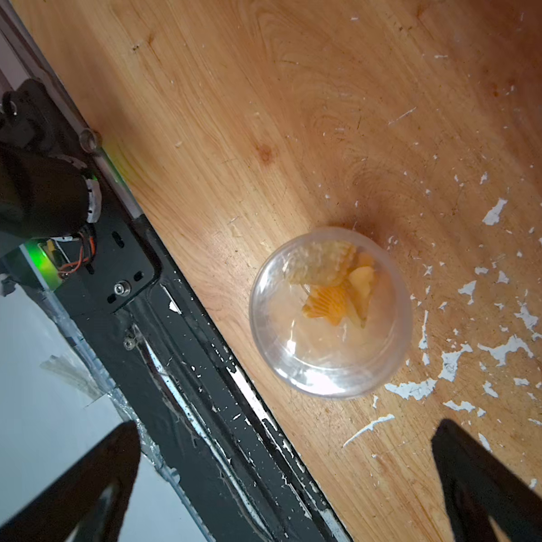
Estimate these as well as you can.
Input: In the camera's picture, would you move the gripper up or down to point at the jar seen at column 331, row 312?
Output: Up.
Input: Tell me the distance from the viewpoint to the jar seen at column 331, row 312.
Output: 5 inches.
Input: Align with the jar seen at column 331, row 312: left or right?
Output: Right.
